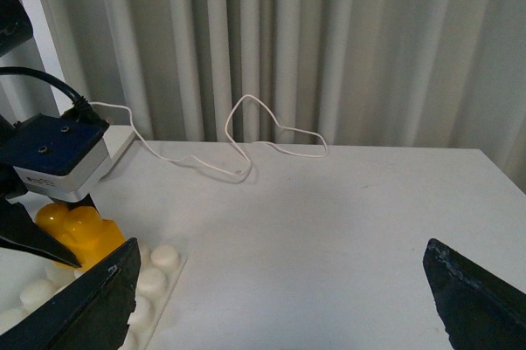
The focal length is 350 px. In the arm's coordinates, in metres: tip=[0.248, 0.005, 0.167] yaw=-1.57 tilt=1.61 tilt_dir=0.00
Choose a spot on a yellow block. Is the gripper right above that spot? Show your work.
Yellow block: at (81, 230)
Going straight down, the gripper lands: below the picture
Error right in the picture ≈ -0.138 m
Error up in the picture ≈ 0.135 m
Picture right, in the arm's axes = (cos(yaw), sin(yaw)) = (cos(-1.57), sin(-1.57)) = (0.001, -1.000)
Picture up, in the arm's axes = (-sin(yaw), cos(yaw)) = (1.000, 0.001)
Move = error right * picture right + error up * picture up = -0.138 * (0.001, -1.000) + 0.135 * (1.000, 0.001) = (0.135, 0.138) m
Goal = tip + move = (0.248, 0.005) + (0.135, 0.138) = (0.383, 0.143) m
Distance to move = sqrt(0.135^2 + 0.138^2) = 0.193 m
Lined up (within 0.02 m)? 0.193 >= 0.02, so no
